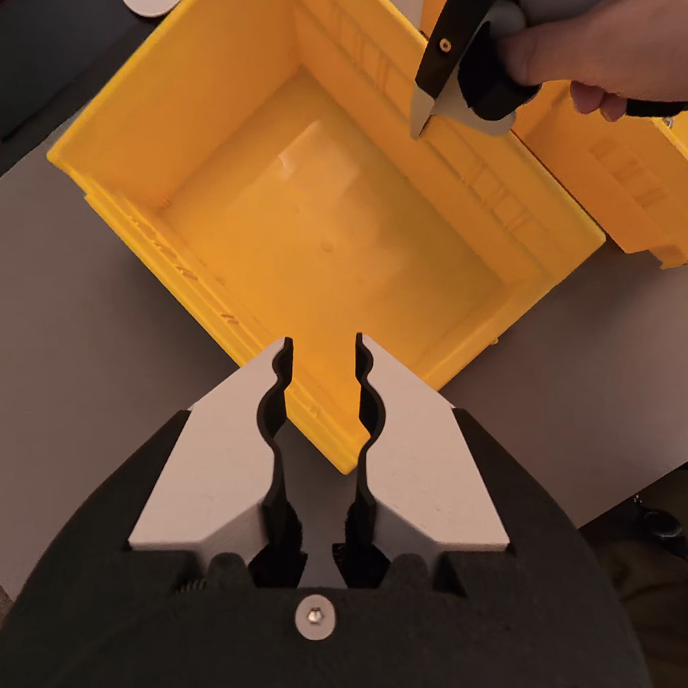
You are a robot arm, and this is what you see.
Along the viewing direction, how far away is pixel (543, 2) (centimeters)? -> 16.0 cm.
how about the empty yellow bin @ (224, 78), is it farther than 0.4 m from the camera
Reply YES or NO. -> NO.
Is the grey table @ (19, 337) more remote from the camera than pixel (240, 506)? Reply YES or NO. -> YES.
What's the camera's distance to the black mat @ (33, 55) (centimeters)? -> 33.0 cm.
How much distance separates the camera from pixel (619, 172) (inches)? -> 10.7 in.
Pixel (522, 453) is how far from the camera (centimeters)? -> 32.3 cm.
